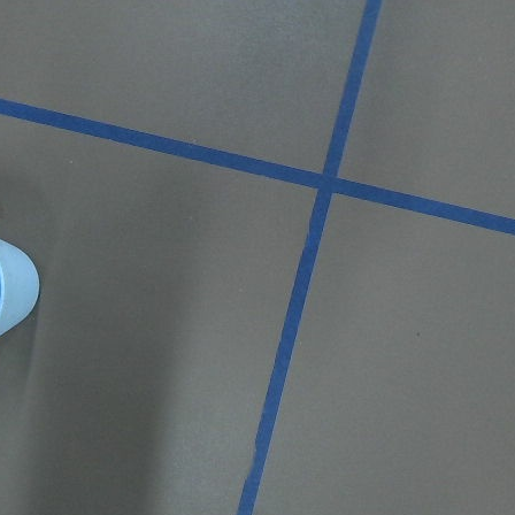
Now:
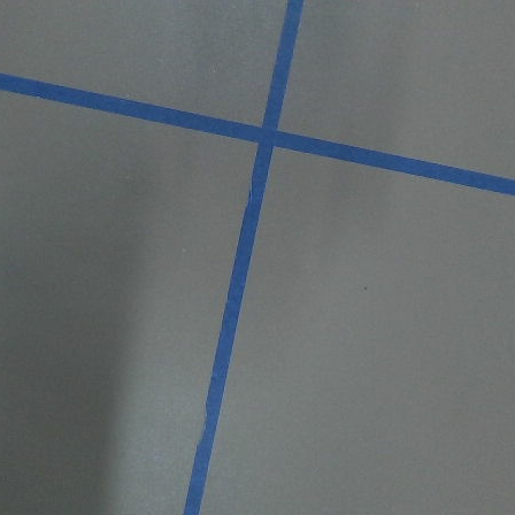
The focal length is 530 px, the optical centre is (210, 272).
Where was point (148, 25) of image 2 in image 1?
[217, 75]
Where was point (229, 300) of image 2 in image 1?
[283, 340]
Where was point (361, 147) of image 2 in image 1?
[418, 196]
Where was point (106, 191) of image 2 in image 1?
[169, 230]
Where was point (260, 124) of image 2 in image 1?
[320, 171]
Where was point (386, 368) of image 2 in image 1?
[437, 414]
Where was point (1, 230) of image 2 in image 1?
[69, 263]
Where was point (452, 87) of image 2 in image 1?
[510, 141]
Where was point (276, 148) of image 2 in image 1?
[335, 194]
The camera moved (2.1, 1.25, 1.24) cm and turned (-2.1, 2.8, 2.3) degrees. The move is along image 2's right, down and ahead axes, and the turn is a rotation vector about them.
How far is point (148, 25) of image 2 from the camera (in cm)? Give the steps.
Match in image 1: (217, 75)
Lens distortion: small
Without the rotation = (217, 75) rotated by (2.1, -2.8, -2.3) degrees = (183, 53)
Disparity in x = 183 − 148 = 35 px
Pixels from centre = 183 − 210 = -27 px
Depth = (focal length × move right − pixels from centre × move ahead) / disparity = (530 × 2.1 − (-27) × 1.24) / 35 = (1113 − (-33.48)) / 35 = 1146.48 / 35 = 32.8 cm
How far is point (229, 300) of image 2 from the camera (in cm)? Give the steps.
Match in image 1: (283, 340)
Lens distortion: small
Without the rotation = (283, 340) rotated by (2.1, -2.8, -2.3) degrees = (259, 318)
Disparity in x = 259 − 229 = 30 px
Pixels from centre = 259 − 210 = 49 px
Depth = (focal length × move right − pixels from centre × move ahead) / disparity = (530 × 2.1 − 49 × 1.24) / 30 = (1113 − 60.76) / 30 = 1052.24 / 30 = 35.1 cm
